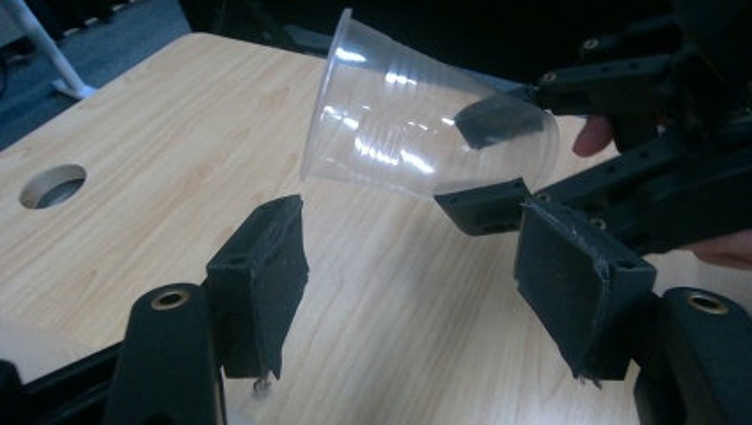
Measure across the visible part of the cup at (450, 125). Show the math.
True span ≈ 9.6 cm
Opposite edges: (320, 92), (555, 153)
Span in the image = √((555 - 320)² + (153 - 92)²) = 243 px
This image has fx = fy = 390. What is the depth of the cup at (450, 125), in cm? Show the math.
Distance = focal length × true span / span in the image = 390 × 9.6 / 243 = 15.4 cm
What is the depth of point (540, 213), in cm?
9.3
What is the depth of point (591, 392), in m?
0.197
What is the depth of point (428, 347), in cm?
21.5
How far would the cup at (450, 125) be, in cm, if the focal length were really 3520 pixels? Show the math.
Distance = focal length × true span / span in the image = 3520 × 9.6 / 243 = 139.1 cm
